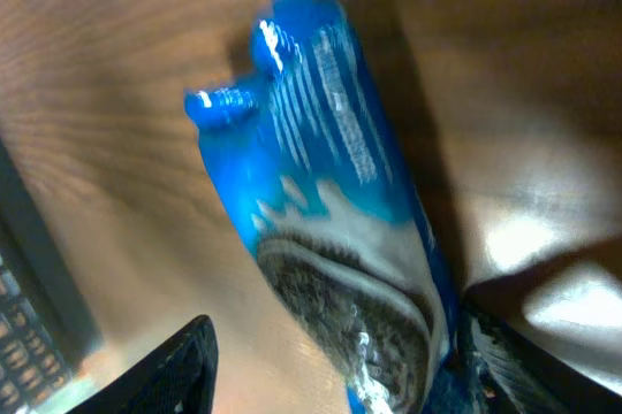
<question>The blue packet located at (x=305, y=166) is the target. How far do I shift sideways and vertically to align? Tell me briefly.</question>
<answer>Adjust 0.4 cm to the left and 4.7 cm up.</answer>
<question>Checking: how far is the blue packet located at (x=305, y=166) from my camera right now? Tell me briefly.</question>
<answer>Depth: 7.6 cm.</answer>
